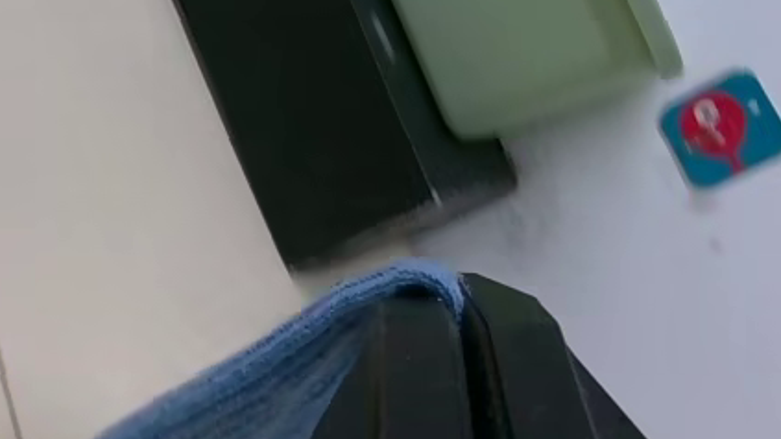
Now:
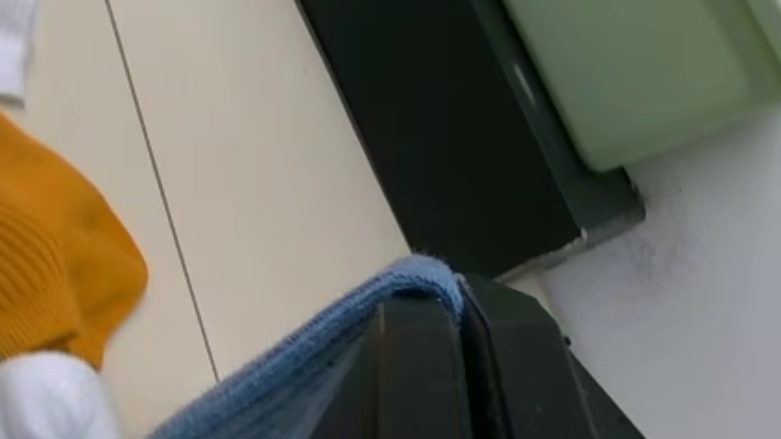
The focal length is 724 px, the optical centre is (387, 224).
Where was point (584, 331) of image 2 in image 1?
hidden
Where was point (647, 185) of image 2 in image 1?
[520, 156]
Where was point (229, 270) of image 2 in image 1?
[28, 227]
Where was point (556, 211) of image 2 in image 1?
[411, 172]
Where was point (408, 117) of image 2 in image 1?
[262, 70]
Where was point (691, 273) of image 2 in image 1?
[559, 245]
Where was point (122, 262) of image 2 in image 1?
out of view
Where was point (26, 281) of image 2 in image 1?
out of view
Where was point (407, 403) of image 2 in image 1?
on the gripper
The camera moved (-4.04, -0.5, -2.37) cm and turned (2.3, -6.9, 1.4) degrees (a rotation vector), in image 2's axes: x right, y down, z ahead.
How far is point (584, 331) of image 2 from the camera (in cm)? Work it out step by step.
Match in image 1: hidden, so can't triangulate
Depth by eye ~ 64.6 cm
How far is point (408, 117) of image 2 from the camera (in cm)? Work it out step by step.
Match in image 1: (262, 70)
Lens distortion: small
Corrected for the turn = (262, 70) rotated by (-2.3, 6.9, -1.4) degrees = (348, 104)
Parallax in x = 348 - 408 = -60 px
Pixels from centre = 348 - 387 = -39 px
Depth = (focal length * move right - pixels from centre * move ahead) / parallax = (724 * (-4.04) - (-39) * (-2.37)) / (-60) = (-2924.96 - 92.43) / (-60) = -3017.39 / (-60) = 50.3 cm
